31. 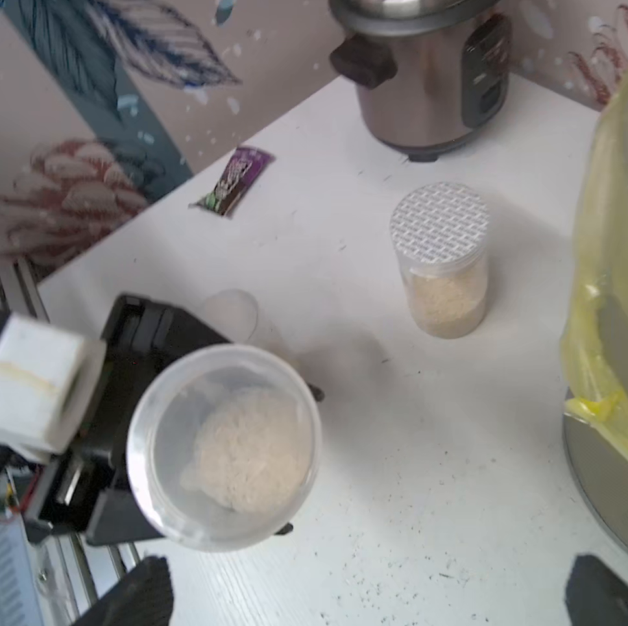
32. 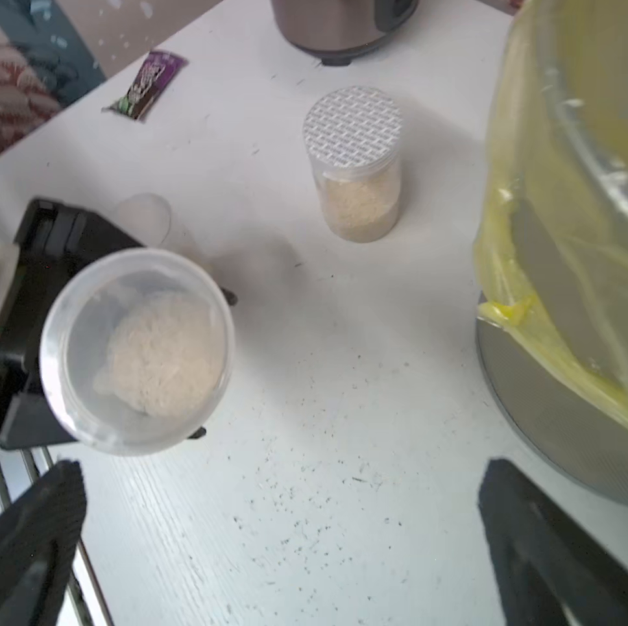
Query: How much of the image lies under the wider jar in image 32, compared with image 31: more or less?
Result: more
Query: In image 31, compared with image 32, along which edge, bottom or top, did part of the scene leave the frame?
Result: bottom
